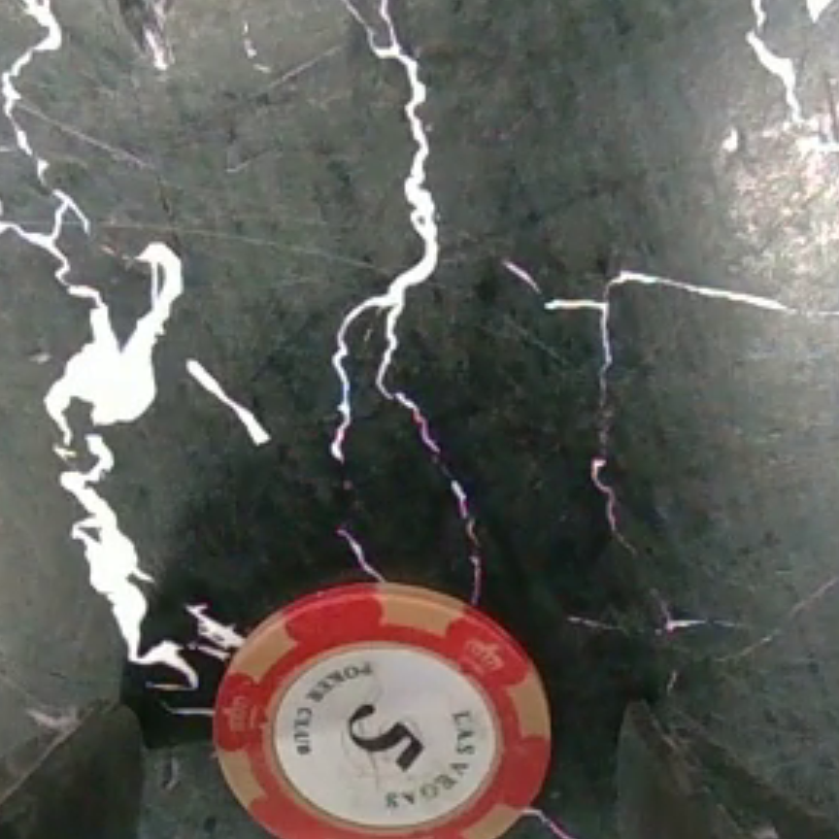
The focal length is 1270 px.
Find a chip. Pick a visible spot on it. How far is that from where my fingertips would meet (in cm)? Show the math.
Where the fingertips would meet: pixel (369, 733), depth ≈ 14.9 cm
Chip: pixel (377, 723), depth ≈ 14.6 cm
Ahead = object depth - fingertip depth = 14.6 - 14.9 = -0.3 cm
Right of the fingertips ≈ 0.1 cm
Down from the fingertips ≈ -0.1 cm
Distance = √(ahead² + right² + down²) = √((-0.3)² + 0.1² + (-0.1)²) = 0.3 cm
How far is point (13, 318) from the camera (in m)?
0.13
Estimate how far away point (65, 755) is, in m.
0.12
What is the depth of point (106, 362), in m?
0.13
